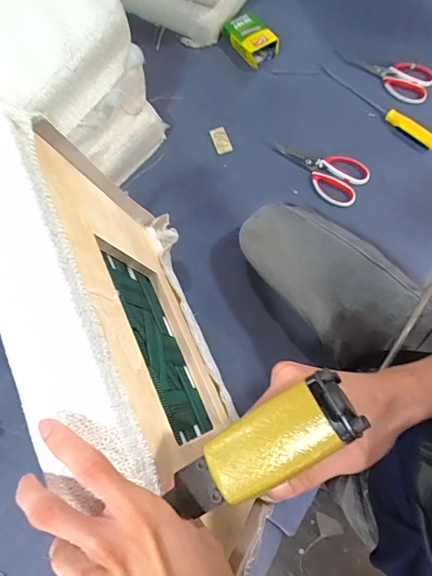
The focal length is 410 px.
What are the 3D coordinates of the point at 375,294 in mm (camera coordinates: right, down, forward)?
(215, 8, 553)

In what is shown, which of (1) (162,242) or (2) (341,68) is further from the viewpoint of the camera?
(2) (341,68)

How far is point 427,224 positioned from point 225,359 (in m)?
0.479

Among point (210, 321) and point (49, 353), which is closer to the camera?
point (49, 353)

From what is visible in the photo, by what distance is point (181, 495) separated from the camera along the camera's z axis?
26.8cm

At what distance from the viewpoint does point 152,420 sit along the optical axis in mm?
338

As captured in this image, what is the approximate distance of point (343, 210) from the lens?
30.79 inches

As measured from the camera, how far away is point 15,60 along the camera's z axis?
714 mm

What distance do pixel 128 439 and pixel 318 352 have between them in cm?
46.2

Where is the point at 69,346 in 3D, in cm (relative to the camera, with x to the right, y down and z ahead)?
(-10.4, 4.1, 29.0)

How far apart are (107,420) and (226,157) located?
0.670 meters

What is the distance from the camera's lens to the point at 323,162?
798mm

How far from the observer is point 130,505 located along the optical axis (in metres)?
0.235

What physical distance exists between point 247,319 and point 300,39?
66.8 centimetres

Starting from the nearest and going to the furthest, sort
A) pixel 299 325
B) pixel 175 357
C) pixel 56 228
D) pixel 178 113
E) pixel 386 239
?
1. pixel 56 228
2. pixel 175 357
3. pixel 299 325
4. pixel 386 239
5. pixel 178 113

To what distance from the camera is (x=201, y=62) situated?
3.213 feet

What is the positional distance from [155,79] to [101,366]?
0.798m

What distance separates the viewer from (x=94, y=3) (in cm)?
66.6

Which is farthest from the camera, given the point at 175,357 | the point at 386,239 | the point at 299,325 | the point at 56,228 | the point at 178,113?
the point at 178,113

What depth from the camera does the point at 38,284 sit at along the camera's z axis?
0.306m

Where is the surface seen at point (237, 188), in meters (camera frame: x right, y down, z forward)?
(0.043, -0.199, 0.824)

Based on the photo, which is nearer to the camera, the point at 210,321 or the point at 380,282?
the point at 380,282

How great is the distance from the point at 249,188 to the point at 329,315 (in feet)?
1.131
